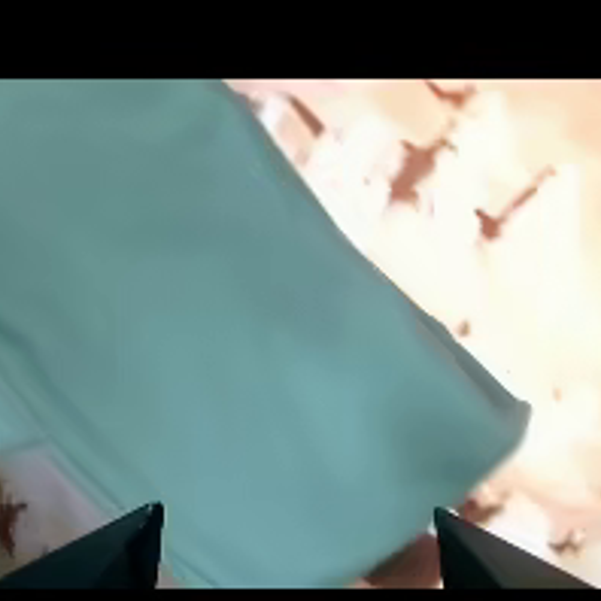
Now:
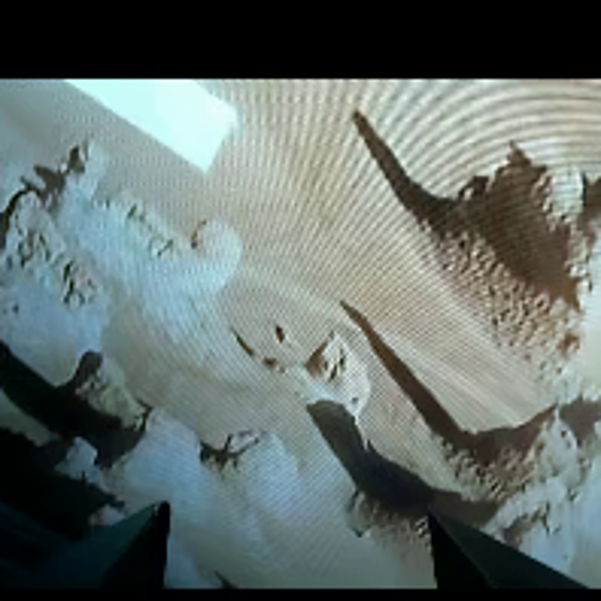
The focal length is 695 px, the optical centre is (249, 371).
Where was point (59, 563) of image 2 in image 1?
on the gripper
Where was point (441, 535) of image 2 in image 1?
on the gripper
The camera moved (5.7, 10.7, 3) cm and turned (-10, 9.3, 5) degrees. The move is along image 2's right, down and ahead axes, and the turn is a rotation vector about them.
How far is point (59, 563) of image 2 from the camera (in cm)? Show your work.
In image 1: it moves with the camera, so can't triangulate
Estimated depth ≈ 14.9 cm
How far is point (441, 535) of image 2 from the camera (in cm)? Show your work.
In image 1: it moves with the camera, so can't triangulate
Estimated depth ≈ 17.8 cm
